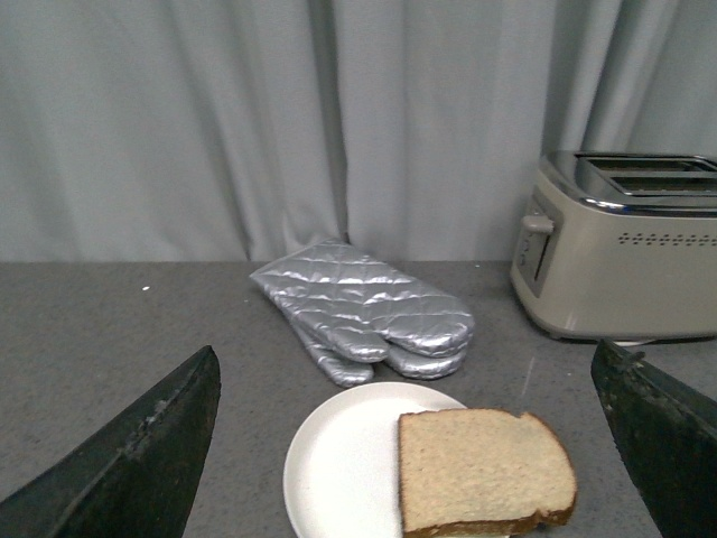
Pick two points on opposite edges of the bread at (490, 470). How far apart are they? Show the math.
Real span: about 14.2 cm
Edges: (399, 474), (572, 468)
Span in pixels = sqrt((572 - 399)^2 + (474 - 468)^2) = 173 px
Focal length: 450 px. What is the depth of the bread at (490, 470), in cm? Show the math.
Depth = focal length * real span / span in pixels = 450 * 14.2 / 173 = 36.9 cm
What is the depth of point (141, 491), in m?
0.068
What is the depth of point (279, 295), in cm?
54.6
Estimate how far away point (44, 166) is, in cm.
58.7
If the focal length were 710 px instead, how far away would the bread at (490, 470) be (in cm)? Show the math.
Depth = focal length * real span / span in pixels = 710 * 14.2 / 173 = 58.3 cm
